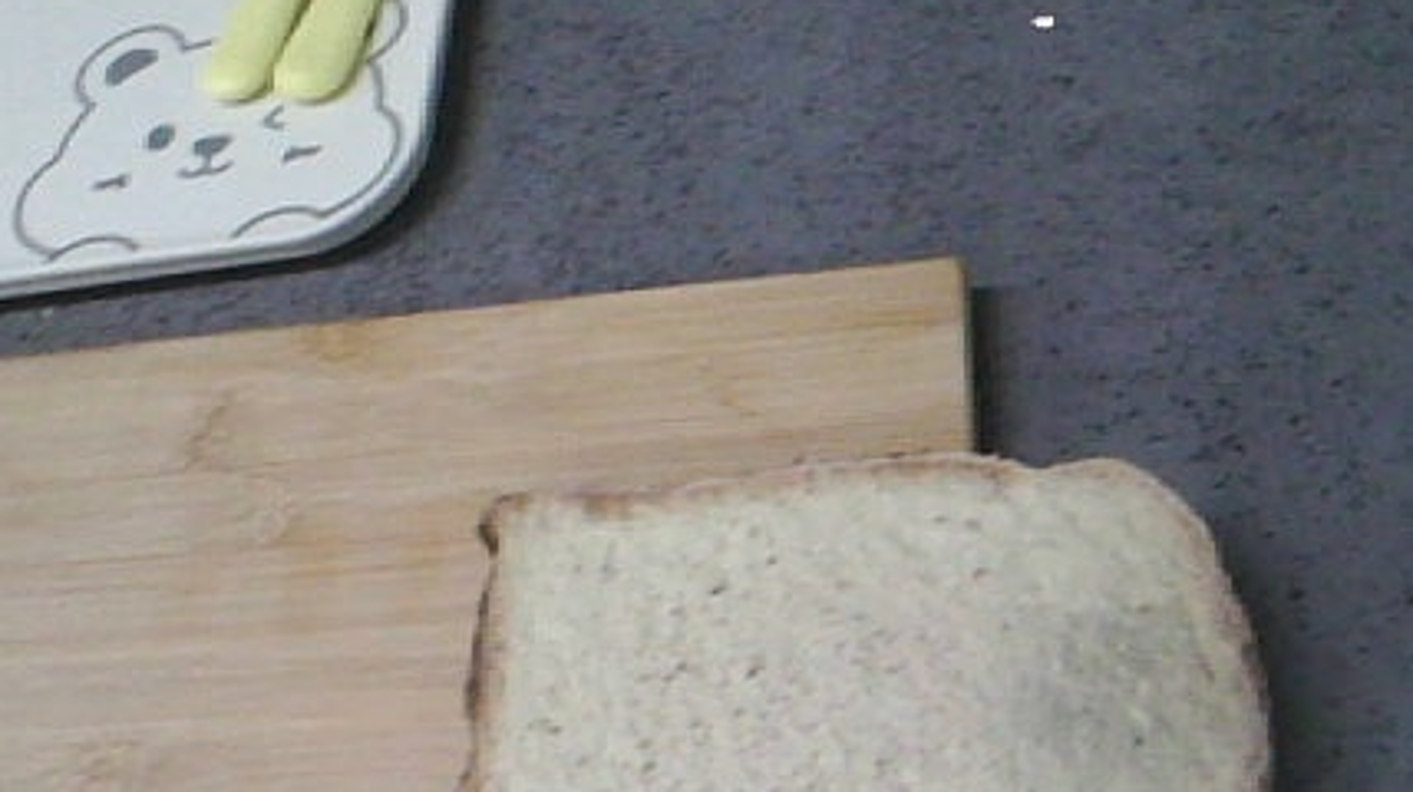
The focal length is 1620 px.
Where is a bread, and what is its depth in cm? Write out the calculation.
Pixel: (718, 668)
Edges: (461, 790), (1267, 719)
Apparent span = √((1267 - 461)² + (790 - 719)²) = 809 px
Actual span ≈ 13.5 cm
Depth = focal length · actual span / apparent span = 1620 · 13.5 / 809 = 27.0 cm
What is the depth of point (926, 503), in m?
0.298
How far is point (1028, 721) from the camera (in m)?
0.270
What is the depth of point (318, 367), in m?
0.377
